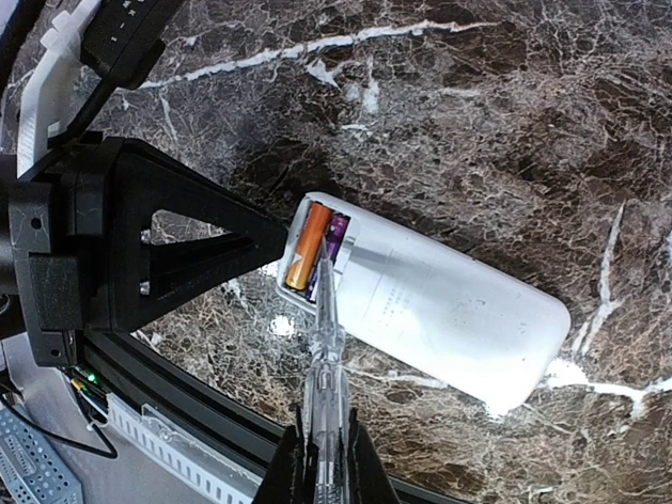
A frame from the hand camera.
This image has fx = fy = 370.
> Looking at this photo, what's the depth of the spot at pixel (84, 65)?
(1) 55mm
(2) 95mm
2
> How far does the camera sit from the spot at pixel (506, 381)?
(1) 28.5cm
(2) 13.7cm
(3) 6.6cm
2
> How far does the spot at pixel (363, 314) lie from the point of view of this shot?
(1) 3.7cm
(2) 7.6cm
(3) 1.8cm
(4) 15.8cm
4
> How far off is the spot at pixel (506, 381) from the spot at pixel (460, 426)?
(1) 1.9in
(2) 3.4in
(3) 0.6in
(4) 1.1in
1
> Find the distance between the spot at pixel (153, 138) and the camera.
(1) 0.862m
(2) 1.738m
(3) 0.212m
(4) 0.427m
3
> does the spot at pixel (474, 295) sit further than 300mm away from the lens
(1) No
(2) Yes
1
